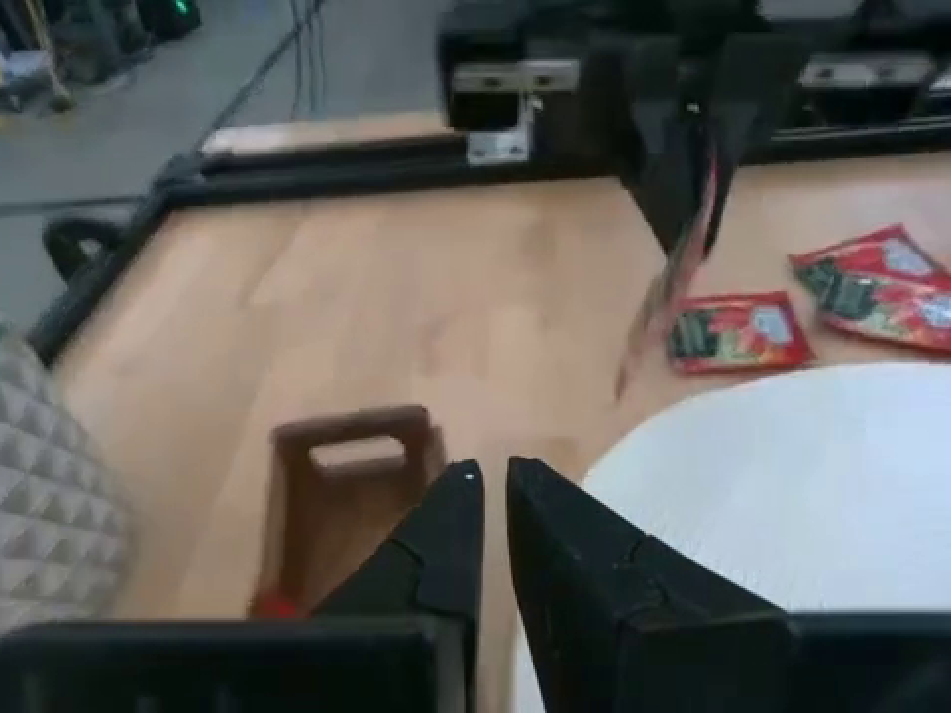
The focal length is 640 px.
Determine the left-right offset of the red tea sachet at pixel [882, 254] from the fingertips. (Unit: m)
0.269 m to the right
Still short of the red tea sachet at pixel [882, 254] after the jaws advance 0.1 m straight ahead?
yes
